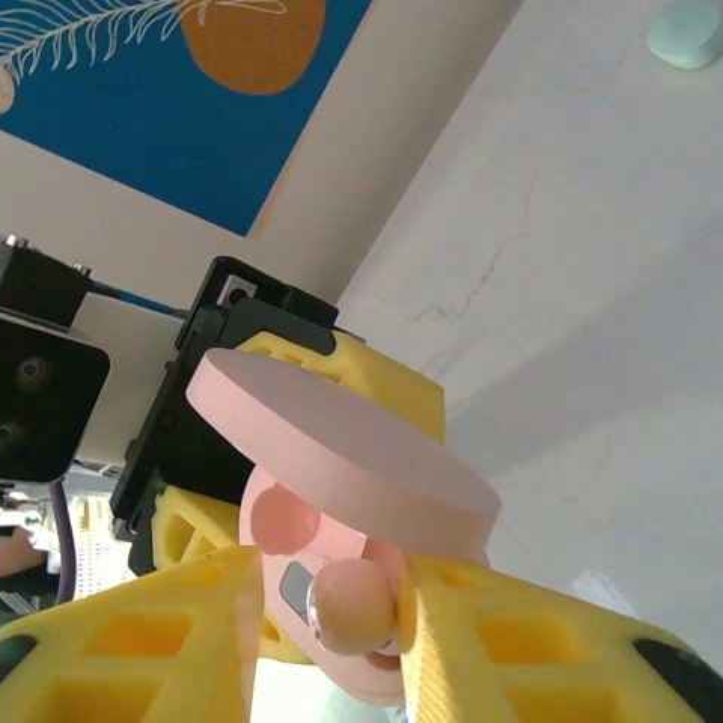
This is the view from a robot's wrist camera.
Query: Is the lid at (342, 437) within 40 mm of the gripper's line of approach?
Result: yes
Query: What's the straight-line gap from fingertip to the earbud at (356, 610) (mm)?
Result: Looks like 7 mm.
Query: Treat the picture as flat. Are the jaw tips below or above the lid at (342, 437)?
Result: The jaw tips appear below the lid at (342, 437) in the picture.
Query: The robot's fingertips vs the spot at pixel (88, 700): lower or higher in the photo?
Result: In the photo, the robot's fingertips appear higher than the spot at pixel (88, 700).
